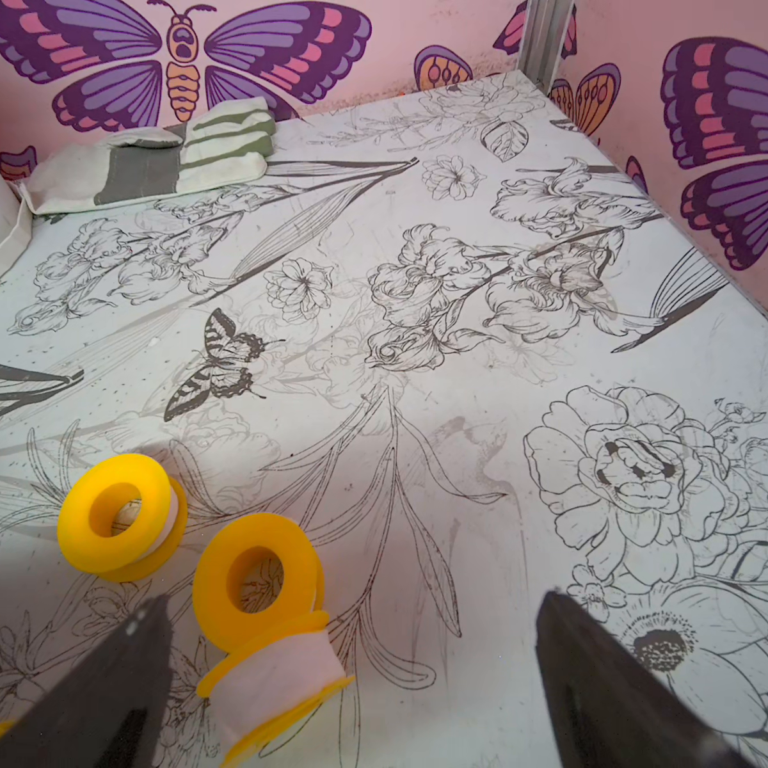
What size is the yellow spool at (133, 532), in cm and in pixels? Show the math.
Physical span ≈ 6.3 cm
Endpoints: (80, 479), (163, 562)
Span in pixels = √((163 − 80)² + (562 − 479)²) = 117 px
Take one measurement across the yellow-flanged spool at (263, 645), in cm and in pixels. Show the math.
Physical span ≈ 8.7 cm
Endpoints: (229, 525), (287, 728)
Span in pixels = √((287 − 229)² + (728 − 525)²) = 211 px
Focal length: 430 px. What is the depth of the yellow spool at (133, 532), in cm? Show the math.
Depth = focal length × physical span / span in pixels = 430 × 6.3 / 117 = 23.2 cm
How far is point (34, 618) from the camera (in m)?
0.22
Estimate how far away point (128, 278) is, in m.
0.36
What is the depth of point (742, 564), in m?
0.21
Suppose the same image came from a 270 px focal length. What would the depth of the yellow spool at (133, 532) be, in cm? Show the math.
Depth = focal length × physical span / span in pixels = 270 × 6.3 / 117 = 14.5 cm
